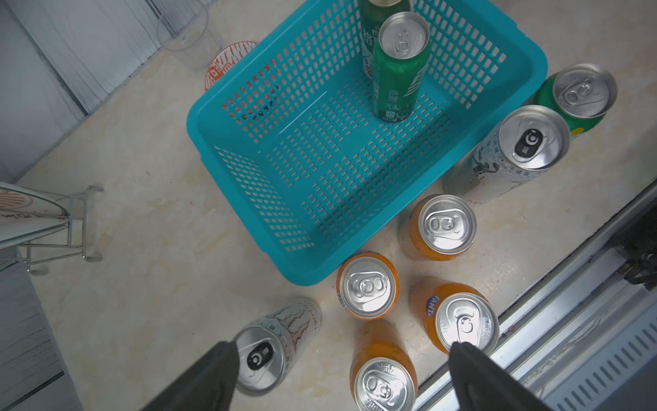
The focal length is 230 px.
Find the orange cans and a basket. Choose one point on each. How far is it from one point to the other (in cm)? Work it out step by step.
Orange cans: at (368, 286), depth ≈ 21.9 cm
Basket: at (245, 182), depth ≈ 29.5 cm
Difference in the image plane ≈ 17.9 cm
Depth difference = 29.5 - 21.9 = 7.6 cm
Straight-line distance = √(difference in the image plane² + depth difference²) = √(17.9² + 7.6²) = 19.4 cm
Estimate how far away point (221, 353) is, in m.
0.082
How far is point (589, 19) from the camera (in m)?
0.341
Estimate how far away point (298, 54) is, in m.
0.319
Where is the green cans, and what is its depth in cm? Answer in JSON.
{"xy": [397, 71], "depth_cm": 25.2}
